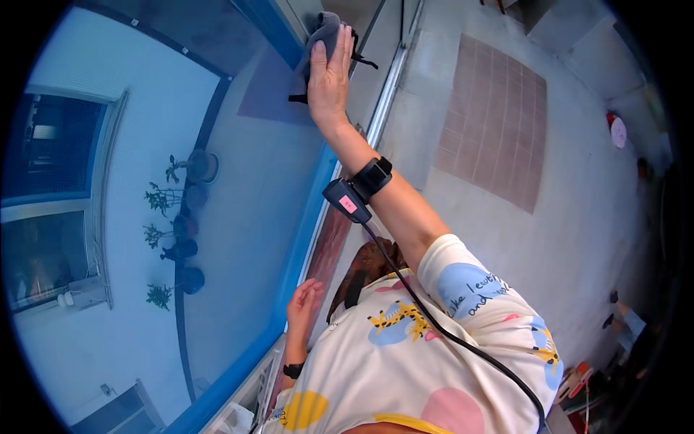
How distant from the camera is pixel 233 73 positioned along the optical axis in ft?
4.05

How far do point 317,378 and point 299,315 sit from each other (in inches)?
7.85

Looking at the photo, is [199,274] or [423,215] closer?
[423,215]

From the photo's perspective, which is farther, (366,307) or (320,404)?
(366,307)

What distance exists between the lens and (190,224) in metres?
1.38

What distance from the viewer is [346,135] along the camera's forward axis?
266 millimetres

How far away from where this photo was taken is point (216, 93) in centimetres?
123.7

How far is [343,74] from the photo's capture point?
9.65 inches

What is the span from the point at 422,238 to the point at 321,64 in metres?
0.26

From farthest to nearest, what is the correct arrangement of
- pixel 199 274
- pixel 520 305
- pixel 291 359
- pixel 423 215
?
pixel 199 274, pixel 291 359, pixel 423 215, pixel 520 305

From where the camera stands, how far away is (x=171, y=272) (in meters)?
1.38

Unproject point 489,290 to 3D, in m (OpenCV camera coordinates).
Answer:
(0.162, 0.078, 0.194)

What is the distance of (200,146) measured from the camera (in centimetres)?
127.8

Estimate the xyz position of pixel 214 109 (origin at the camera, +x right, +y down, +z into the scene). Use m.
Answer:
(-0.899, -0.786, 1.262)

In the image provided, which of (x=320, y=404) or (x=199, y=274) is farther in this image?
(x=199, y=274)

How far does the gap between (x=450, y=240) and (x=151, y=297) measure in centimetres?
179.6

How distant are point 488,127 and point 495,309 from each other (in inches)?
58.72

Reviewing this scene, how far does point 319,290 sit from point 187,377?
8.613 ft

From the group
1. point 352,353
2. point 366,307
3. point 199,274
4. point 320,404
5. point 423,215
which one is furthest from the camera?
point 199,274

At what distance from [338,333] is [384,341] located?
89mm

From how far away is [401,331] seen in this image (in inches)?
9.51

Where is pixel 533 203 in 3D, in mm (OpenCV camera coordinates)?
(1416, -114, 1176)

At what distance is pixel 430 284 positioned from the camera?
0.26 m
